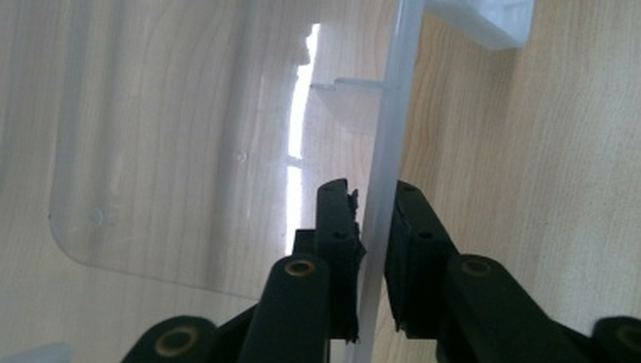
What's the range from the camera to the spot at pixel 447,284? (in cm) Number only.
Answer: 7.1
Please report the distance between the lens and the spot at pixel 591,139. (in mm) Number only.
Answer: 165
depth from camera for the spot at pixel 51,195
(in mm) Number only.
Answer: 210
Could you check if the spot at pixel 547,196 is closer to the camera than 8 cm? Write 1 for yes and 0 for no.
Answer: 0
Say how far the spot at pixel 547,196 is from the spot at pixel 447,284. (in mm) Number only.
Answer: 128
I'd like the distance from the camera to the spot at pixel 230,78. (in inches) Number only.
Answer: 7.5
